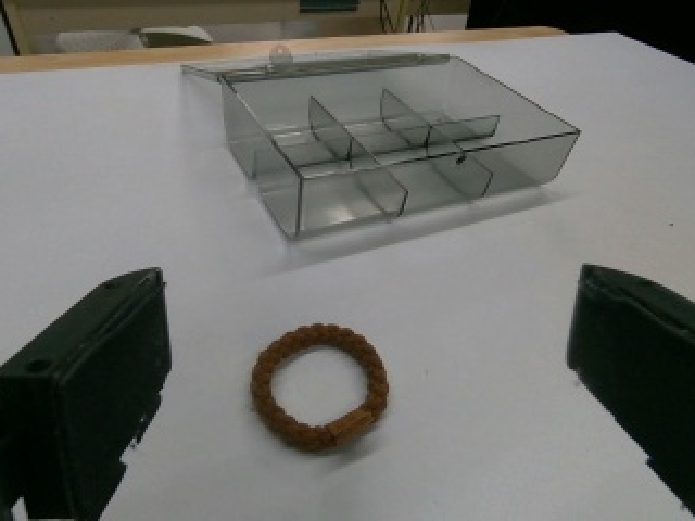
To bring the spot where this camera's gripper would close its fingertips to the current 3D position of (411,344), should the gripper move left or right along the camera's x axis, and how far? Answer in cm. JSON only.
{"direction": "right", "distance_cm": 2.5}

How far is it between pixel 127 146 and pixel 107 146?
0.012m

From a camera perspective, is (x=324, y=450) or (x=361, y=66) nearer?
(x=324, y=450)

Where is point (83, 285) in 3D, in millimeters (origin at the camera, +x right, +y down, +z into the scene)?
(-120, 11, 206)

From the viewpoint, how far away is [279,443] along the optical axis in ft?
0.541

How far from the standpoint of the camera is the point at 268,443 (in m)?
0.164

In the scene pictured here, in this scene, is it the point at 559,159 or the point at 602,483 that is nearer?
the point at 602,483

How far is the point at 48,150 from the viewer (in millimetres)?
280

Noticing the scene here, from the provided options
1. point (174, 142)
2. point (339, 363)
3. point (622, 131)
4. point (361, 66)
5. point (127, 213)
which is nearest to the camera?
point (339, 363)

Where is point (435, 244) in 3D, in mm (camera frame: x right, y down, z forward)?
(48, -9, 262)

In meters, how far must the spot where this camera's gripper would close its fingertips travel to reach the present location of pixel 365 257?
0.133

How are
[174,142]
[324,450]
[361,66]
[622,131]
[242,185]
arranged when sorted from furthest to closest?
[622,131], [361,66], [174,142], [242,185], [324,450]

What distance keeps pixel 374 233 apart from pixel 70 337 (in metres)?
0.206

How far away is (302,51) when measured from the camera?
1.686 feet

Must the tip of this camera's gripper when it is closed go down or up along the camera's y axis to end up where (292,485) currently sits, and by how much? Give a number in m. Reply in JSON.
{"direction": "down", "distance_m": 0.067}

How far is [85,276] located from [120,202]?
5.8cm

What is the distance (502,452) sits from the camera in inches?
6.91

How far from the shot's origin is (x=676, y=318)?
74 mm

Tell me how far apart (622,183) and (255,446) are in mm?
308

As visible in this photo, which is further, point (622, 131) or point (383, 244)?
point (622, 131)

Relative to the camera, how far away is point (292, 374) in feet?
0.615

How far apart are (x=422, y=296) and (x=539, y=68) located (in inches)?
15.12

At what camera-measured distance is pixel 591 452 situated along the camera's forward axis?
0.592ft

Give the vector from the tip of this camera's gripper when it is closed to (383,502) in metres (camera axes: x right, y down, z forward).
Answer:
(0.009, 0.072, 0.042)

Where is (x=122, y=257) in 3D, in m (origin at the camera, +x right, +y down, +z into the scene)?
(-0.109, -0.002, 0.222)

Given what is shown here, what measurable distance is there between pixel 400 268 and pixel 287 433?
0.108 m

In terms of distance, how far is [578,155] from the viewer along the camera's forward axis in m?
0.364
